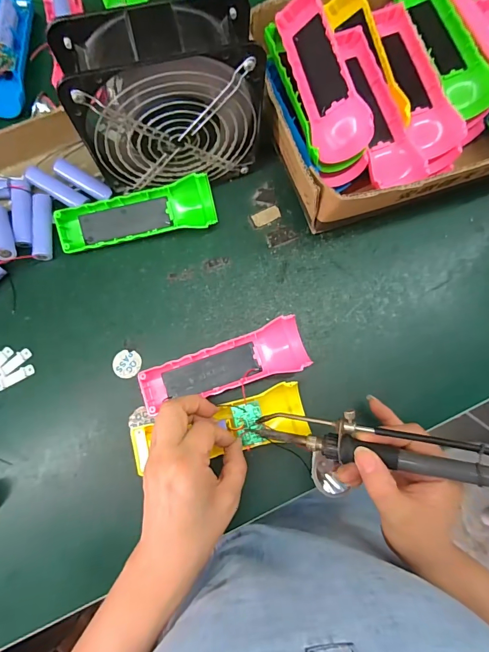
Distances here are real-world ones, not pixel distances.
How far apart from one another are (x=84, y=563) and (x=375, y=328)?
1.139 feet

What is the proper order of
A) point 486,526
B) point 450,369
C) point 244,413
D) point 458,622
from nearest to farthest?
point 458,622, point 244,413, point 450,369, point 486,526

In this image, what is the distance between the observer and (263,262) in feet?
1.238

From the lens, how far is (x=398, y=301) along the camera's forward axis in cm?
37.1

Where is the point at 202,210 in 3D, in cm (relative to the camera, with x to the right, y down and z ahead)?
(-4.4, -12.0, 38.0)

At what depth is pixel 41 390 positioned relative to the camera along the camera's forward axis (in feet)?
1.151

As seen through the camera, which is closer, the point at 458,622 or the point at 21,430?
the point at 458,622

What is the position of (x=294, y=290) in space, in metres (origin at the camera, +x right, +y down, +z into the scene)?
(0.051, -0.036, 0.371)

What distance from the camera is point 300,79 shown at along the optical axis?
13.06 inches

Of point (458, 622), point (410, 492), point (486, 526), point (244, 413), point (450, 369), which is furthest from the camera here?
point (486, 526)

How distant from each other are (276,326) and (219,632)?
0.736 ft

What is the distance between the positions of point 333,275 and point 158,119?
212 millimetres

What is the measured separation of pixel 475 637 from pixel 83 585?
11.89 inches

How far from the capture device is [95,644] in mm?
249

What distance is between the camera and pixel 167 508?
245 millimetres

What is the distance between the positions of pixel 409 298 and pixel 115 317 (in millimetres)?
297

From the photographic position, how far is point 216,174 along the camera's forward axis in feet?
1.215

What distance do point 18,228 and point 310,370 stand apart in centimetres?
32.1

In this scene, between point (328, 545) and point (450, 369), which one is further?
point (450, 369)

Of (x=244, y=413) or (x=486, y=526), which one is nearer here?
(x=244, y=413)

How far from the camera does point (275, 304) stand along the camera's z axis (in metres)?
0.370

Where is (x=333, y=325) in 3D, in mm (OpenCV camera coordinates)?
(89, 0, 365)

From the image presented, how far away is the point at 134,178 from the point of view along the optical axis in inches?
13.57
